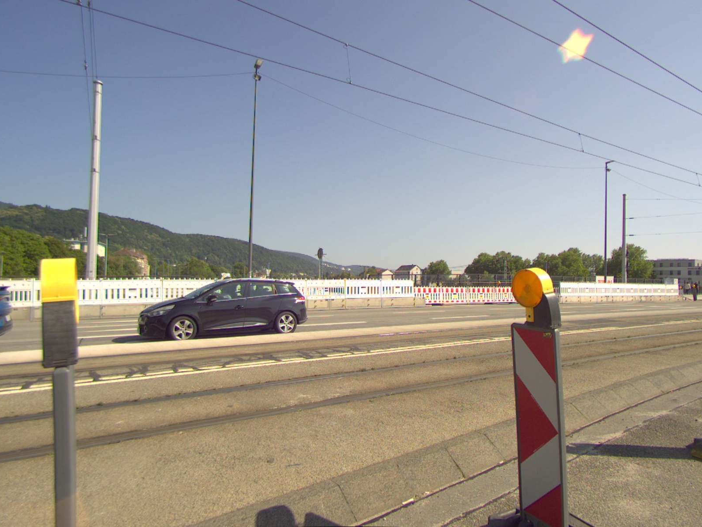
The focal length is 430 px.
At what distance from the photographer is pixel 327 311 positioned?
17840 mm

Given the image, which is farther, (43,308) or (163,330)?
(43,308)

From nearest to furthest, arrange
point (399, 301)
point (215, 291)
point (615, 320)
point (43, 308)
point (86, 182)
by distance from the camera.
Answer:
point (215, 291) → point (615, 320) → point (43, 308) → point (86, 182) → point (399, 301)

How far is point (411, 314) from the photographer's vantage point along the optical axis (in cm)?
1651

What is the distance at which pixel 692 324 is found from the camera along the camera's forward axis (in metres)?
11.9

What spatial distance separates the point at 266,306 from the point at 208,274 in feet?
28.5

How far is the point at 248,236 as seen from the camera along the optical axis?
74.2 feet

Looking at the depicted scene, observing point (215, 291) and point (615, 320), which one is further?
point (615, 320)

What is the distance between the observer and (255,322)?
10878mm

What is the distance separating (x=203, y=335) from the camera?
30.3 feet

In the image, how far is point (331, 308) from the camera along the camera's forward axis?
65.1ft

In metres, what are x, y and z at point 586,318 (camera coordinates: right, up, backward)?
(7.44, -1.66, -13.71)

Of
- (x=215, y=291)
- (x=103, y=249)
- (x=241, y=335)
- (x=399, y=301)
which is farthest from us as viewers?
(x=103, y=249)

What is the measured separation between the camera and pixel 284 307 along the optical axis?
11546 millimetres

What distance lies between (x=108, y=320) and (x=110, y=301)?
285cm

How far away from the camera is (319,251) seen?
80.6ft

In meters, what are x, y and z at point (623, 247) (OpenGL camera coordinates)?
(26.40, 1.44, -42.12)

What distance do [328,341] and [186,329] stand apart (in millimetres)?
3804

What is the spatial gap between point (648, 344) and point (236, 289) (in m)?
9.13

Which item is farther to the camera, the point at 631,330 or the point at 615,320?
the point at 615,320

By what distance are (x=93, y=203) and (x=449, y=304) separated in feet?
58.0

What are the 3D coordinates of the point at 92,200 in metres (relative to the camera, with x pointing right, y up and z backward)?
(-11.38, 2.65, -18.97)

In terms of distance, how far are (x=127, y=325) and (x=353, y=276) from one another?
1176 centimetres
